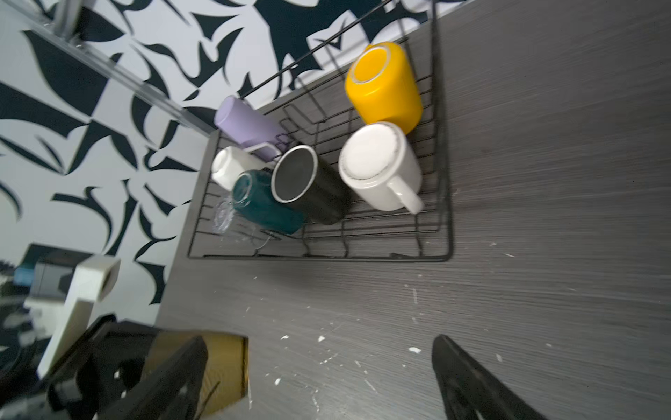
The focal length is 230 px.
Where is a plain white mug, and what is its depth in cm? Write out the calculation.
Pixel: (378, 165)
Endpoints: (359, 129), (399, 208)
Size in the image = sqrt((399 - 359)**2 + (208 - 129)**2) = 89 px
True size ~ 10.6 cm
Distance from the camera = focal length * true size / size in the image = 230 * 10.6 / 89 = 27.4 cm
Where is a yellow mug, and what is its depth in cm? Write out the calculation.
Pixel: (381, 86)
Endpoints: (350, 101), (415, 81)
Size in the image = sqrt((415 - 350)**2 + (101 - 81)**2) = 68 px
True size ~ 8.9 cm
Distance from the camera = focal length * true size / size in the image = 230 * 8.9 / 68 = 30.1 cm
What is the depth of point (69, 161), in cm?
58.9
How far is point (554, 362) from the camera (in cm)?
21.4
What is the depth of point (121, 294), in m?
0.66
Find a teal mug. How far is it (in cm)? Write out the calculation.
Pixel: (255, 203)
Endpoints: (239, 175), (287, 234)
Size in the image = sqrt((287 - 239)**2 + (234 - 175)**2) = 76 px
True size ~ 11.5 cm
Distance from the camera = focal length * true size / size in the image = 230 * 11.5 / 76 = 34.8 cm
